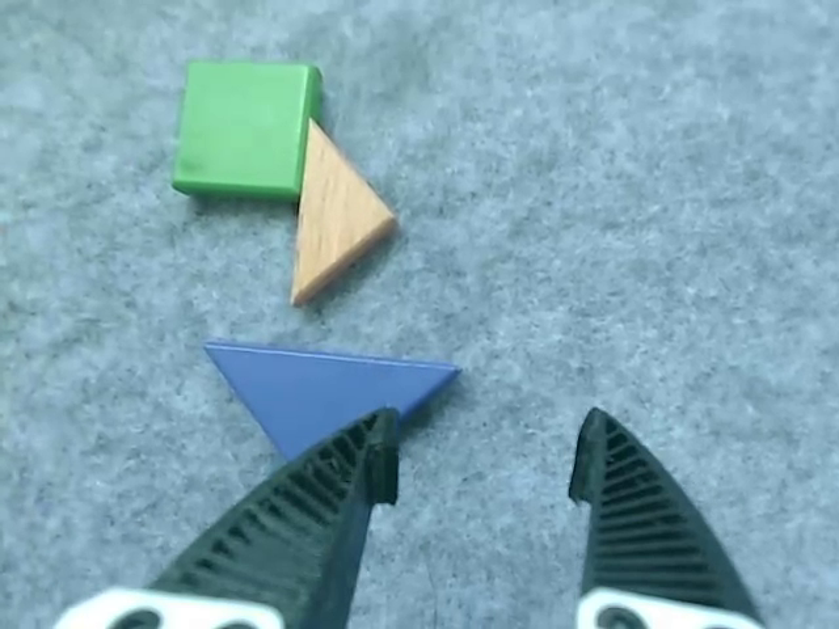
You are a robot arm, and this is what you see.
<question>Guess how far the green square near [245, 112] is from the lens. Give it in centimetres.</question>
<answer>15.4 centimetres</answer>
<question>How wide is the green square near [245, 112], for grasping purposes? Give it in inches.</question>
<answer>1.4 inches</answer>
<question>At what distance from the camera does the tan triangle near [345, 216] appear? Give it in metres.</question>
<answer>0.149 metres</answer>
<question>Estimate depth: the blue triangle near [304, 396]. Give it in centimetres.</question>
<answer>14.7 centimetres</answer>
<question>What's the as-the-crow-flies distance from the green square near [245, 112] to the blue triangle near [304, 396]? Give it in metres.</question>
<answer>0.075 metres</answer>
